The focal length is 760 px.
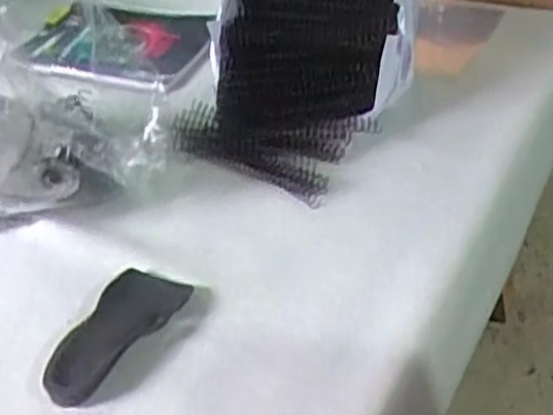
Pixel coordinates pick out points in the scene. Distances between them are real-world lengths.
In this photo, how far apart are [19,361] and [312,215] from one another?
0.813ft

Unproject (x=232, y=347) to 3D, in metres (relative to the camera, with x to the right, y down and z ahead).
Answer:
(-0.030, 0.095, 0.515)

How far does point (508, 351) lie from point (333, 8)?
95.7cm

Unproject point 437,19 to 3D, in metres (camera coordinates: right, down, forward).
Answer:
(0.185, -0.216, 0.867)

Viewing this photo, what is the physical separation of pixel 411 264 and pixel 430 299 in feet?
0.121

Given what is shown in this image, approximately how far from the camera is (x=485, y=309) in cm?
59.5

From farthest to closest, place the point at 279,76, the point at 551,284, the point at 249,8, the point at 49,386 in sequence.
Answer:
the point at 551,284 > the point at 249,8 > the point at 279,76 > the point at 49,386

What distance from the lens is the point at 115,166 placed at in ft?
1.948

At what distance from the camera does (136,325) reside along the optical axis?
1.712 ft

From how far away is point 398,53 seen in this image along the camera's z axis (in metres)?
0.667

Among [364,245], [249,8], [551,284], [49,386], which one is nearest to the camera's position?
[49,386]

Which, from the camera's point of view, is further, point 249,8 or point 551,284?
point 551,284

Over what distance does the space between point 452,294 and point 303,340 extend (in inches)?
4.59

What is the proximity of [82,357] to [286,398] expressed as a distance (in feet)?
0.451

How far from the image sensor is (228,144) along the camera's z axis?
679 mm

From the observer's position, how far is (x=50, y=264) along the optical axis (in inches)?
23.58

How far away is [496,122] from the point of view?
0.695 metres

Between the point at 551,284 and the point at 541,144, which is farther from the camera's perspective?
the point at 551,284

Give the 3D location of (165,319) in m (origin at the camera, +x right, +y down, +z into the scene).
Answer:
(-0.077, 0.078, 0.525)

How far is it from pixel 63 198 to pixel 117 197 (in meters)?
0.044

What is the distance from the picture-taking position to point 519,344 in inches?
58.44

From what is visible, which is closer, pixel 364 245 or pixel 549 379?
pixel 364 245

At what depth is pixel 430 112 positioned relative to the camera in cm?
70.8
